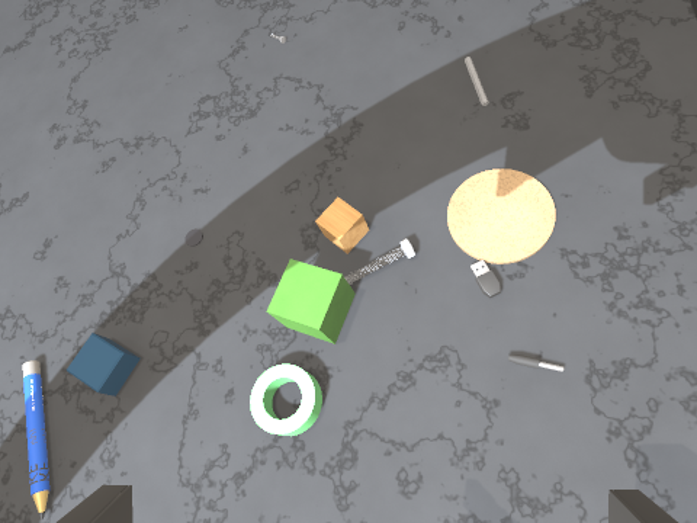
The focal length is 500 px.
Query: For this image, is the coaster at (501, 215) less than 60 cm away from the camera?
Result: yes
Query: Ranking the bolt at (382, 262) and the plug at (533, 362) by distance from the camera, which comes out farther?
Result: the bolt
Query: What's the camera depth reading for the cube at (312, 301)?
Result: 38.8 cm
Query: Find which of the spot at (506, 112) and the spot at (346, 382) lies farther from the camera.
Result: the spot at (506, 112)
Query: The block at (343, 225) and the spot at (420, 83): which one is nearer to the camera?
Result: the block at (343, 225)
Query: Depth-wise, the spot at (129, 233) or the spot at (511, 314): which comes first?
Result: the spot at (511, 314)
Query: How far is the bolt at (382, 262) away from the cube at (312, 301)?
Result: 7.5 cm
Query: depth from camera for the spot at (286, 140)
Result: 51.8 cm
